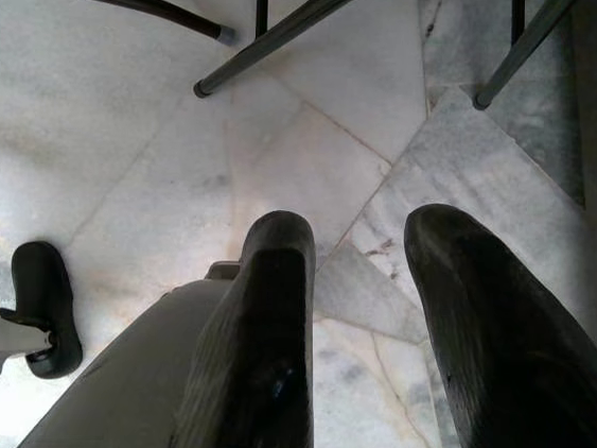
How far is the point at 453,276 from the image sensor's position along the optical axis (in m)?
0.073

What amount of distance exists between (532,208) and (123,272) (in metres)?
0.621

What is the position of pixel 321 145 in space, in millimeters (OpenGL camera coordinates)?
(35, 117, -634)

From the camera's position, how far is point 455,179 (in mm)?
642

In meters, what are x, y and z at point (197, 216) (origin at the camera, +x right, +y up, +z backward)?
(-0.147, 0.012, -0.628)

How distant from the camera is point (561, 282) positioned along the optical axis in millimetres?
649

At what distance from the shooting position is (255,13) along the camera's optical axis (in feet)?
2.045

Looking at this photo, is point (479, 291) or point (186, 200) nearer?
point (479, 291)

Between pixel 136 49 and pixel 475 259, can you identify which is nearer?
pixel 475 259

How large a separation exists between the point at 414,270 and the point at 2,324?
0.617 meters

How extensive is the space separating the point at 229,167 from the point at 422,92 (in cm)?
31.2

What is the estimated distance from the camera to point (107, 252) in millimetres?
624

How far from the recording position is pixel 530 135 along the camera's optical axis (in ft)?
2.113

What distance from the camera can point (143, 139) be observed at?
622 mm

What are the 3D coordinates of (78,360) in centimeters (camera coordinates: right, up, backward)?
(-31.3, -19.4, -62.0)

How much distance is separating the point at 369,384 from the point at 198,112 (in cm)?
47.7

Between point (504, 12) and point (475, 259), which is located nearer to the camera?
point (475, 259)

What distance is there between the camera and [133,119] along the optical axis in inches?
24.46

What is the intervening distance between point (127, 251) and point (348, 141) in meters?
0.361

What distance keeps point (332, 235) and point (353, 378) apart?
21.6cm

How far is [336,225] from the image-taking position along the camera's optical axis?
0.638 m
